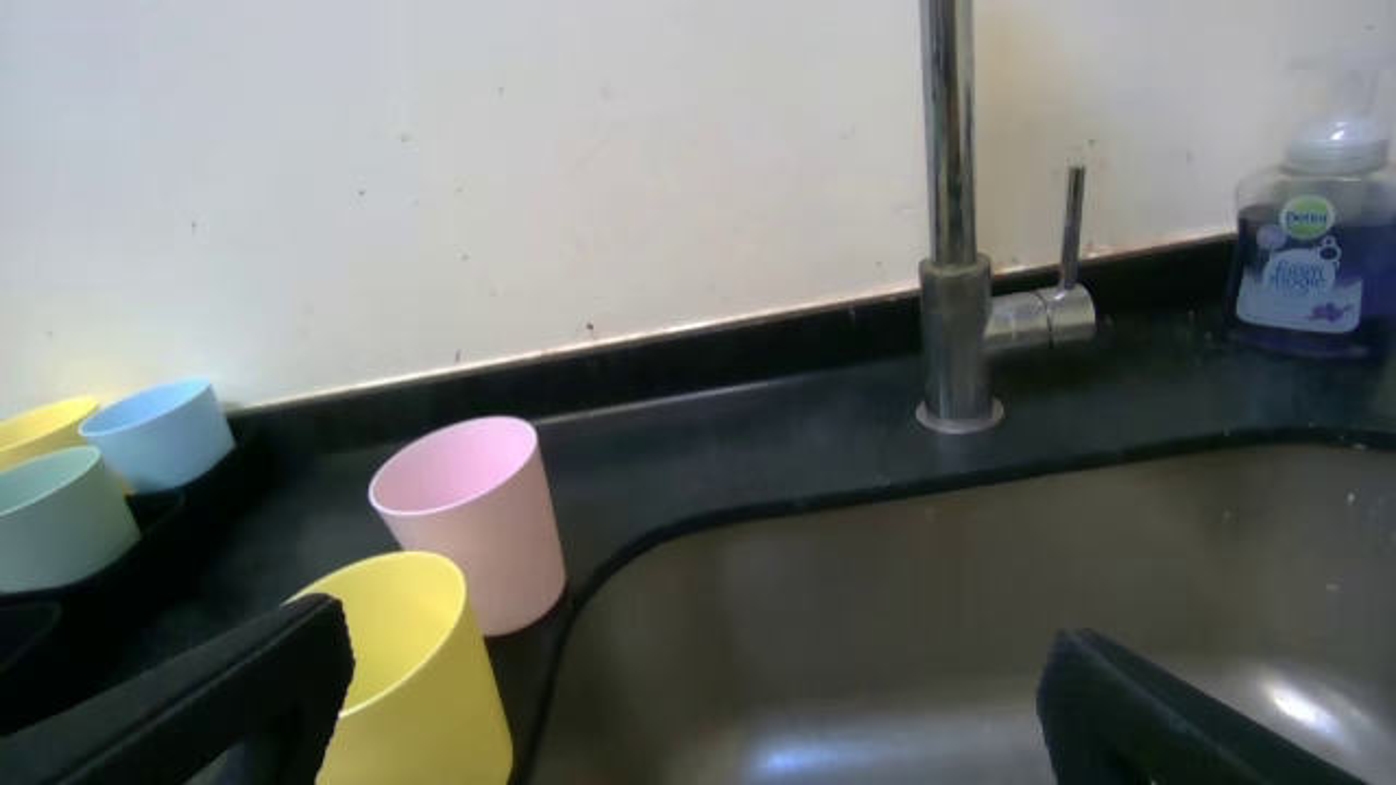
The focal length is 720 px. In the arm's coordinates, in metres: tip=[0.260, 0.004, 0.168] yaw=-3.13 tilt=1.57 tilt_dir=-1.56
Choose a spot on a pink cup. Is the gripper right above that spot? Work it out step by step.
Pink cup: at (467, 517)
Where the gripper would land: below the picture
Offset right in the picture ≈ -0.120 m
Offset up in the picture ≈ 0.165 m
Picture right, in the arm's axes = (cos(yaw), sin(yaw)) = (cos(-3.13), sin(-3.13)) = (-1.000, -0.012)
Picture up, in the arm's axes = (-sin(yaw), cos(yaw)) = (0.012, -1.000)
Move = offset right × picture right + offset up × picture up = -0.120 × (-1.000, -0.012) + 0.165 × (0.012, -1.000) = (0.122, -0.164) m
Target = tip + move = (0.260, 0.004) + (0.122, -0.164) = (0.382, -0.160) m
Distance to move = √(0.122² + (-0.164)²) = 0.204 m
Lined up (within 0.02 m)? 0.204 ≥ 0.02, so no
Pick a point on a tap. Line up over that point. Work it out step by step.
Tap: at (952, 240)
Where the gripper would land: below the picture
Offset right in the picture ≈ 0.117 m
Offset up in the picture ≈ 0.297 m
Picture right, in the arm's axes = (cos(yaw), sin(yaw)) = (cos(-3.13), sin(-3.13)) = (-1.000, -0.012)
Picture up, in the arm's axes = (-sin(yaw), cos(yaw)) = (0.012, -1.000)
Move = offset right × picture right + offset up × picture up = 0.117 × (-1.000, -0.012) + 0.297 × (0.012, -1.000) = (-0.113, -0.298) m
Target = tip + move = (0.260, 0.004) + (-0.113, -0.298) = (0.147, -0.294) m
Distance to move = √((-0.113)² + (-0.298)²) = 0.319 m
Already lined up (within 0.02 m)? 0.319 ≥ 0.02, so no
